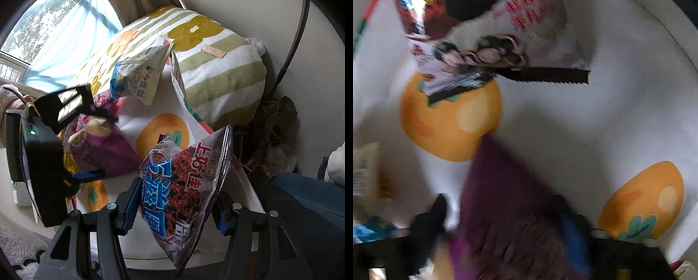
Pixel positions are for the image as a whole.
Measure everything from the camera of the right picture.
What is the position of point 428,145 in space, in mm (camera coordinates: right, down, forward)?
(-85, 4, 148)

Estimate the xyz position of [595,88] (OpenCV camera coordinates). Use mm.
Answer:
(54, -40, 133)

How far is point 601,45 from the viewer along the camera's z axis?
0.415 feet

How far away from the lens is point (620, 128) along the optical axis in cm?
13.5

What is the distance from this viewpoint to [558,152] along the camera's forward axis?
144mm

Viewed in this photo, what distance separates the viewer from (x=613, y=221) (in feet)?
0.486

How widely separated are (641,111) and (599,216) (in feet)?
0.320

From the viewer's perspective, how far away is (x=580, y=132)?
0.458 ft

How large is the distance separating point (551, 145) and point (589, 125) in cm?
3.4

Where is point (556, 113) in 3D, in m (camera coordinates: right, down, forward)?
(0.024, -0.020, 0.139)

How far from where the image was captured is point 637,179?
0.141m

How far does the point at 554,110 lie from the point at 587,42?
0.063 m

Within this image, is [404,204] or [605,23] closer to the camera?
[605,23]

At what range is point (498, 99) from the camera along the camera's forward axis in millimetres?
140

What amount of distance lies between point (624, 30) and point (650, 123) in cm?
8.1

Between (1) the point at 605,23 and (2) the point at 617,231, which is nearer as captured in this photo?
(1) the point at 605,23

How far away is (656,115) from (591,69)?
0.219ft

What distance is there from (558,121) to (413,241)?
0.406 ft

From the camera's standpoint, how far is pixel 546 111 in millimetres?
140

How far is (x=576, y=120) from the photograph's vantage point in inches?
5.46
